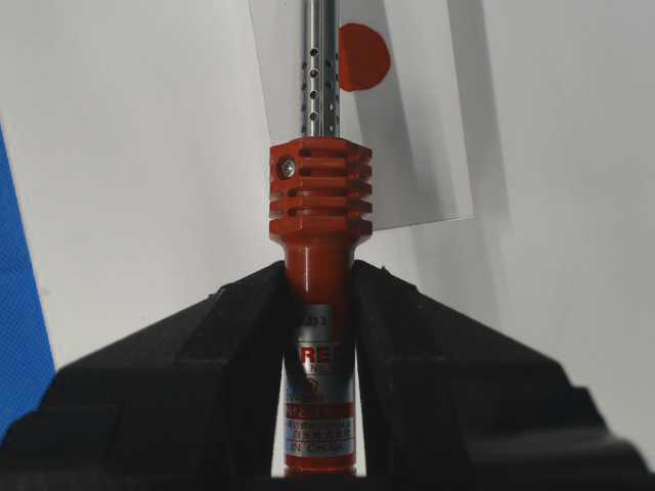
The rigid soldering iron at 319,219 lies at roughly 14.2cm from the camera.
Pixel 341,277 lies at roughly 14.6cm from the camera.
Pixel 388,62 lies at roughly 18.1cm from the camera.
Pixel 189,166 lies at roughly 20.8cm from the camera.
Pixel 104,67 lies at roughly 20.6cm from the camera.
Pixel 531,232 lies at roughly 20.3cm from the camera.
